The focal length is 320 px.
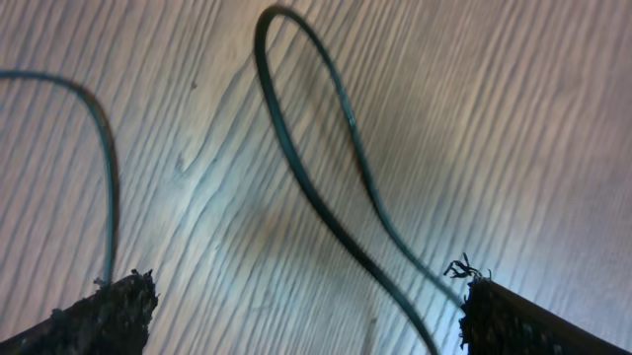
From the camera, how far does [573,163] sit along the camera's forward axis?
0.212 meters

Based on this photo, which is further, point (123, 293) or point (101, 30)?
point (101, 30)

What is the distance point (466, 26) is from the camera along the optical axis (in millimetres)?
208

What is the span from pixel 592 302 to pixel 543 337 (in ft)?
0.686

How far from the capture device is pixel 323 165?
204 millimetres

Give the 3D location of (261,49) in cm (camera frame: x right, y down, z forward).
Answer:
(-3.3, -8.0, 20.2)

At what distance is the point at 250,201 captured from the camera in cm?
20.2

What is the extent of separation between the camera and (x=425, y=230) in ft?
0.678

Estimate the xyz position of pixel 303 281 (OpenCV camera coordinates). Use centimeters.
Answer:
(-0.6, 6.7, 20.3)

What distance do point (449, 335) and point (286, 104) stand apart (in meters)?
0.184

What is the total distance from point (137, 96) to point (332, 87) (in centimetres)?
12.2

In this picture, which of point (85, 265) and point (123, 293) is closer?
point (123, 293)

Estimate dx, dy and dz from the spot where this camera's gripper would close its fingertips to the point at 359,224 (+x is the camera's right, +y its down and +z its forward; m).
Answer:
(0.030, -0.004, 0.110)

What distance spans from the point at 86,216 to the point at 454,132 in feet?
0.784

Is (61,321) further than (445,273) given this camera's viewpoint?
No

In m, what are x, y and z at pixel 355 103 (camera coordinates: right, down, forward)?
(0.027, -0.047, 0.205)

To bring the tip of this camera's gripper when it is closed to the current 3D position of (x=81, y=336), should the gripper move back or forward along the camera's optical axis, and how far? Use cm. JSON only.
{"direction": "back", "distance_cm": 2.9}

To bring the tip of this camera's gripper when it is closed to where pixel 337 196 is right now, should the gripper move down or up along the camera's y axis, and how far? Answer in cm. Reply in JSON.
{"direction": "up", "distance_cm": 2.2}

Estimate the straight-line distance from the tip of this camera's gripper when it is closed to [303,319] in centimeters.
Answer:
12.2

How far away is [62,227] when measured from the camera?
0.196m

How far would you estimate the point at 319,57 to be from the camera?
8.01 inches

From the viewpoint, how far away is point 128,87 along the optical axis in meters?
0.198

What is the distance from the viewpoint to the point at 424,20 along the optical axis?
0.207 metres

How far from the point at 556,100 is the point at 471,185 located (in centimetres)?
8.2

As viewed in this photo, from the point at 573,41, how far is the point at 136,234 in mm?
310
